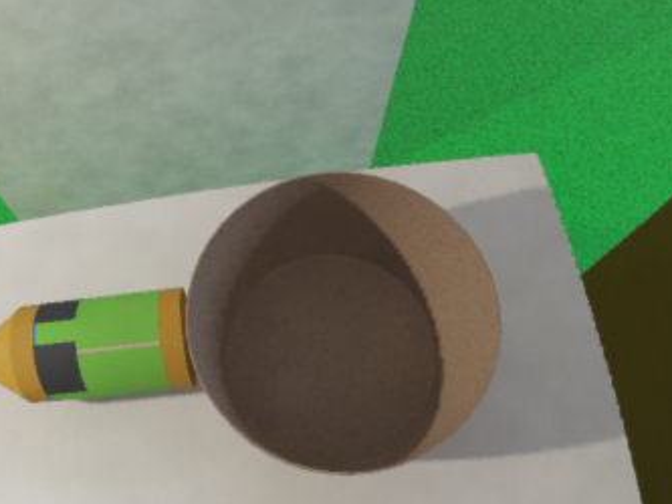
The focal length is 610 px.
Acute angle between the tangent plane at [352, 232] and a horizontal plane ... 77 deg
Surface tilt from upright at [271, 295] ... 90 deg
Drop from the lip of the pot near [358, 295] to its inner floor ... 9.8 cm
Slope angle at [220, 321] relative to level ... 75 deg
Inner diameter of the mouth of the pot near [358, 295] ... 18.6 cm
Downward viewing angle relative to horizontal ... 66 deg
